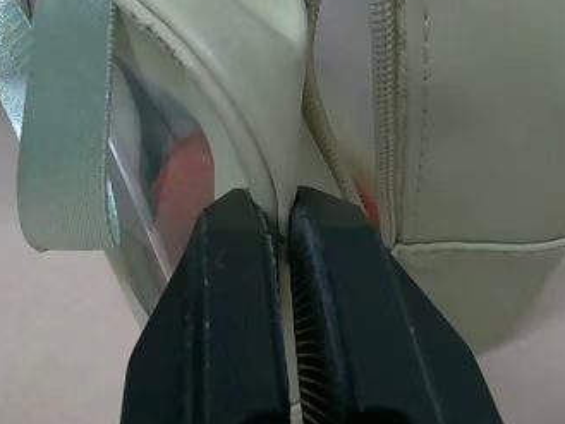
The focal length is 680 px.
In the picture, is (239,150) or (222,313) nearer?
(222,313)

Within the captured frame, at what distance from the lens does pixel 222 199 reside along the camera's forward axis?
0.295 ft

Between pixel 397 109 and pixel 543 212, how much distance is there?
0.049m

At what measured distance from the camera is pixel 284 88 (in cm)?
9.3

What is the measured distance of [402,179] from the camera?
12.0 centimetres

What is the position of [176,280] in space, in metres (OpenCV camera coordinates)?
(-0.012, 0.007, 0.074)

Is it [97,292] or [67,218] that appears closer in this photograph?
[67,218]

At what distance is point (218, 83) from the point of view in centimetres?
9.0

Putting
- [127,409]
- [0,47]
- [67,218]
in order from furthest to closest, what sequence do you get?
1. [0,47]
2. [67,218]
3. [127,409]

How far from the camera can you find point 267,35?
3.69 inches

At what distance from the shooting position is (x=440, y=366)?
69mm

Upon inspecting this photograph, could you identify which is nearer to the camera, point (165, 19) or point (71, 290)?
point (165, 19)

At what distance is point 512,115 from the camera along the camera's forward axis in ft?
0.387

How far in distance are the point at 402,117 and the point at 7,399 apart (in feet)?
0.539

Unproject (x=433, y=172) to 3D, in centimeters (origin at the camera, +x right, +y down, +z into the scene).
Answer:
(2.6, -0.7, 12.1)

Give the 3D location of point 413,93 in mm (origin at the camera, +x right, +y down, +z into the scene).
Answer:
(21, -19, 109)

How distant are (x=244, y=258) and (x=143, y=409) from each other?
20 mm

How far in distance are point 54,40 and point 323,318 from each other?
7.3 centimetres

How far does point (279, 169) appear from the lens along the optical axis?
93 mm

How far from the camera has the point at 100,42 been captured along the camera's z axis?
0.109 meters

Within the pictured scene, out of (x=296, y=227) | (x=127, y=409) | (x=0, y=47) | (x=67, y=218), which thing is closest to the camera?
(x=127, y=409)

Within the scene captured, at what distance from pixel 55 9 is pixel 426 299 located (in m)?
0.078
